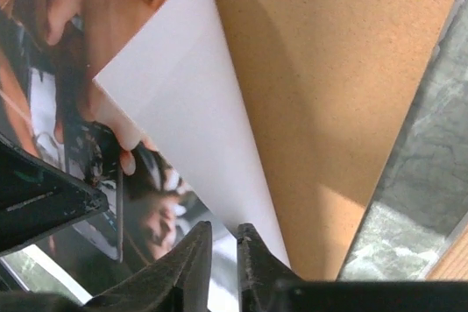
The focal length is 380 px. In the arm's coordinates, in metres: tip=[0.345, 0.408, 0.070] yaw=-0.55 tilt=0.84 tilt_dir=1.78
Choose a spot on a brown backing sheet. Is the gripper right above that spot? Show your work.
Brown backing sheet: at (334, 32)
Spot straight below the gripper: (291, 195)
Error right in the picture ≈ 0.018 m
Error up in the picture ≈ 0.074 m
Picture right, in the arm's axes = (cos(yaw), sin(yaw)) = (cos(-0.55), sin(-0.55)) = (0.853, -0.523)
Picture up, in the arm's axes = (-sin(yaw), cos(yaw)) = (0.523, 0.853)
Move = error right × picture right + error up × picture up = 0.018 × (0.853, -0.523) + 0.074 × (0.523, 0.853) = (0.054, 0.054) m
Goal = tip + move = (0.345, 0.408) + (0.054, 0.054) = (0.399, 0.462) m
Distance to move = √(0.054² + 0.054²) = 0.076 m
Lined up (within 0.02 m)? 0.076 ≥ 0.02, so no
